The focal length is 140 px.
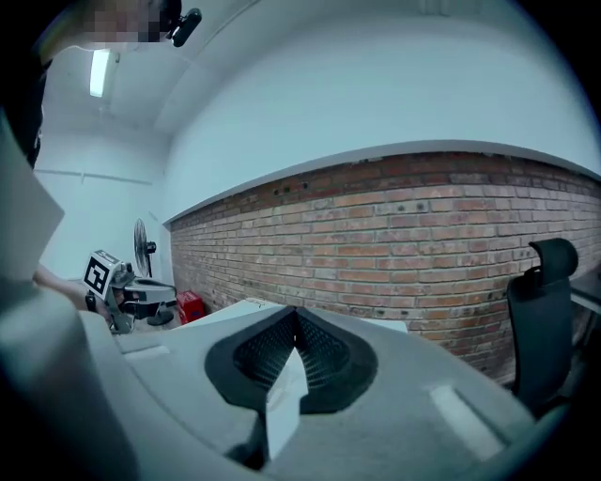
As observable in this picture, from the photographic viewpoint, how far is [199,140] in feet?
3.770

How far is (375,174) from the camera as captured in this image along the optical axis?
57.8 cm

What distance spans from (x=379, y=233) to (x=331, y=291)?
1.209ft

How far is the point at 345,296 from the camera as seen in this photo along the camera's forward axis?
0.653m

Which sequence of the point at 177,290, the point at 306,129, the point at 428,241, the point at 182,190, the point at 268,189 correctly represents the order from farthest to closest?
the point at 177,290 > the point at 182,190 > the point at 268,189 > the point at 306,129 > the point at 428,241

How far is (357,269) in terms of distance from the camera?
24.74 inches

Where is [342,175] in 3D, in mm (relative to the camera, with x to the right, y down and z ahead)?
(213, -317, 651)

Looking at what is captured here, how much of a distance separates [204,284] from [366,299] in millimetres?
1562

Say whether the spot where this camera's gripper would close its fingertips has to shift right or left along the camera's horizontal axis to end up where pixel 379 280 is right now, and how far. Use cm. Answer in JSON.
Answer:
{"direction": "right", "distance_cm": 37.1}

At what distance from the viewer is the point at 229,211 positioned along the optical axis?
1.074 metres

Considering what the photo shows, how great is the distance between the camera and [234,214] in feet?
3.426

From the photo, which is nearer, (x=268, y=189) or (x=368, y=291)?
(x=368, y=291)

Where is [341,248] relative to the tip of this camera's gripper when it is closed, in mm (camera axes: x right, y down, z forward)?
(209, -9, 558)

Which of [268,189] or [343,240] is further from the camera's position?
[268,189]

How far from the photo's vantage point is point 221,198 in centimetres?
102.8

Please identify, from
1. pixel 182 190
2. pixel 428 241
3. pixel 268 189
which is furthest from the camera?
pixel 182 190

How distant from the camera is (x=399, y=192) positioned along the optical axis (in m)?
0.531

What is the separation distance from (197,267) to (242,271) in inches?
33.44

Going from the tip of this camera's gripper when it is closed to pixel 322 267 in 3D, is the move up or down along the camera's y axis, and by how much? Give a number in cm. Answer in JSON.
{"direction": "down", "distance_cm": 9.0}

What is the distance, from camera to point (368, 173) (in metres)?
0.591

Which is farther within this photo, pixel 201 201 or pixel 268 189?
pixel 201 201

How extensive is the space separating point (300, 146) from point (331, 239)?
18.79 inches

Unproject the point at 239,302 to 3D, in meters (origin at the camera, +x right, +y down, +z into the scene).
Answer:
(-0.337, 0.363, 0.733)

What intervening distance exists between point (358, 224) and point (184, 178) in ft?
6.095

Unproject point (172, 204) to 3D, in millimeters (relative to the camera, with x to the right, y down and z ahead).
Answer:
(-1748, -482, 1540)

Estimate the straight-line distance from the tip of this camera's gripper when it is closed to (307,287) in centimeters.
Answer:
68.0

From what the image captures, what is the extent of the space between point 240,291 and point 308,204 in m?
0.831
